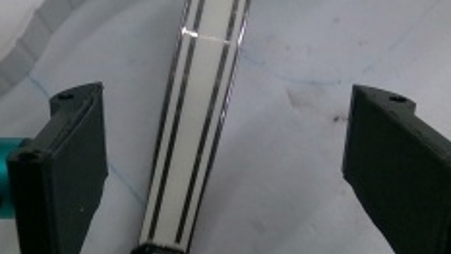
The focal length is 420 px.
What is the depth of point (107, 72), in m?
0.129
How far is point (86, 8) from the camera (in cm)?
13.4
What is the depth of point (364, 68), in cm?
13.4
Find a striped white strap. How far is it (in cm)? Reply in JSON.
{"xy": [215, 10], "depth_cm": 11.3}
